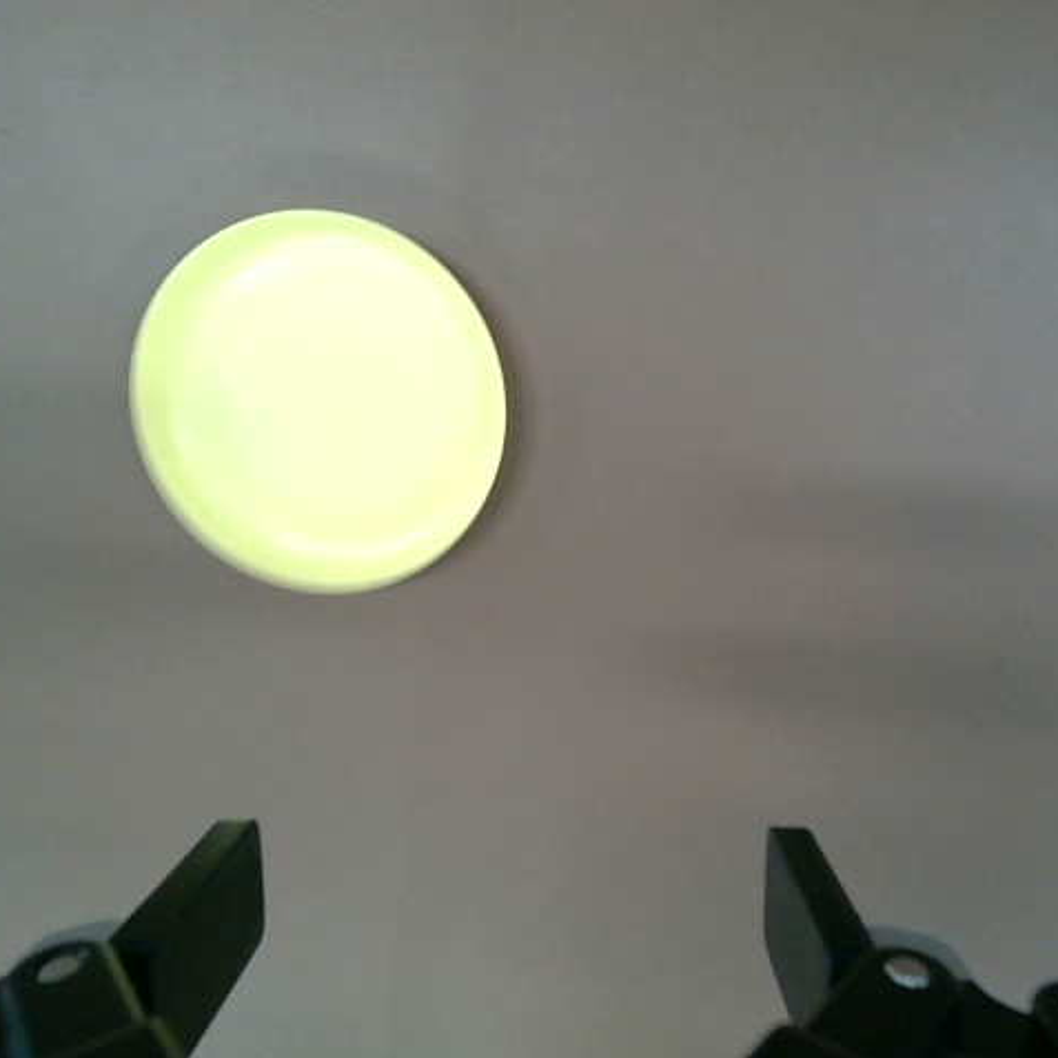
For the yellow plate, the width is one hundred eighty-six millimetres.
